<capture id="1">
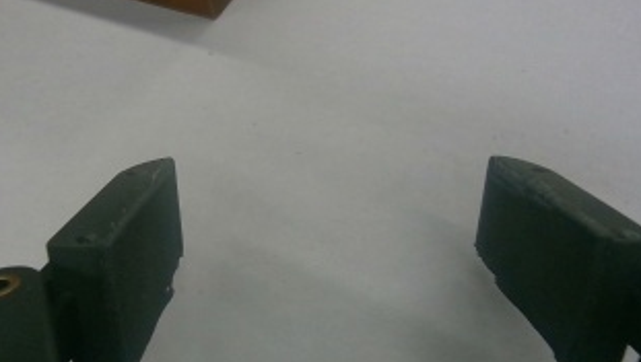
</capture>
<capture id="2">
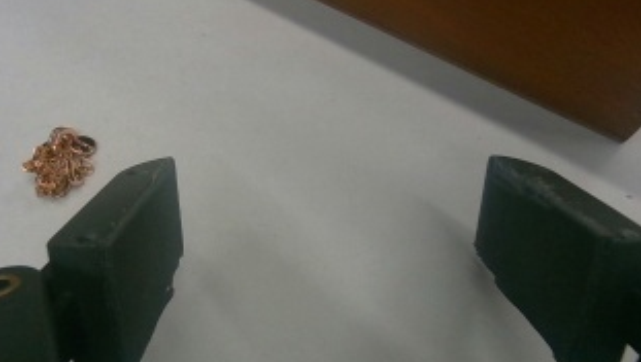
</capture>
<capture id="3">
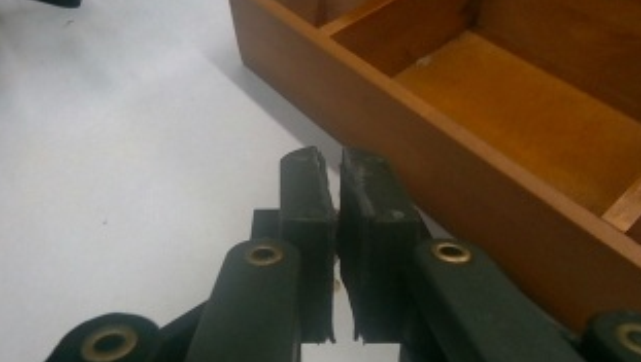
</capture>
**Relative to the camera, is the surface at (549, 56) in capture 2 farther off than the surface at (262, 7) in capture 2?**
No.

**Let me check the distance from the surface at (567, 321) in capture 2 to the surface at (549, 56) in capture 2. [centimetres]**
About 7.4 cm.

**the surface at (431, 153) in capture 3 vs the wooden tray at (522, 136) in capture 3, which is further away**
The wooden tray at (522, 136) in capture 3 is the farther one.

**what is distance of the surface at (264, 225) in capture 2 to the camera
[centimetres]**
I'd say 11.5 cm.

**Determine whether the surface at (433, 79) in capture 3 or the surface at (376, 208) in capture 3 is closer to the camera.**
the surface at (376, 208) in capture 3

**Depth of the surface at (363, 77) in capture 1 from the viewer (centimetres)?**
It's roughly 14.4 cm from the lens.

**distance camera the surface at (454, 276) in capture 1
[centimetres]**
The surface at (454, 276) in capture 1 sits about 11.1 cm away.

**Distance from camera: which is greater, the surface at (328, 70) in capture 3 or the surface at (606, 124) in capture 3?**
I think the surface at (606, 124) in capture 3.

